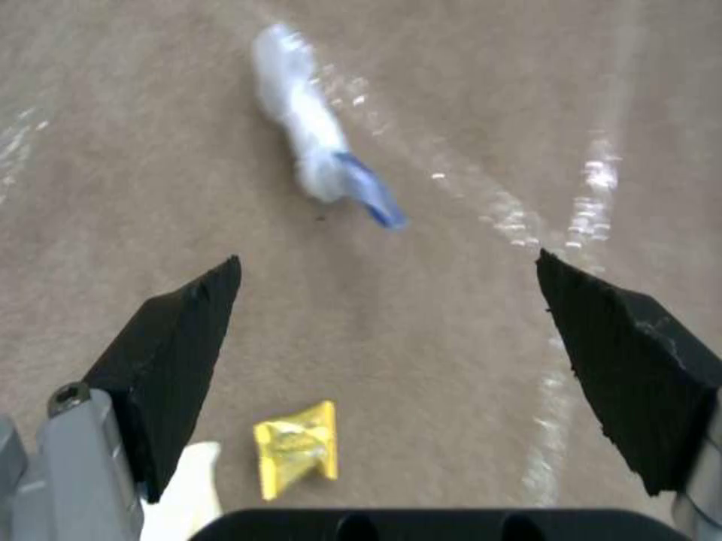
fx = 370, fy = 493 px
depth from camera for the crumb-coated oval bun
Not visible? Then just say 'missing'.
missing
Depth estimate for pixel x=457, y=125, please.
~45.9 centimeters.
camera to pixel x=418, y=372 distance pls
~40.6 centimeters.
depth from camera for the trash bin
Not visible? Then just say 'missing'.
missing
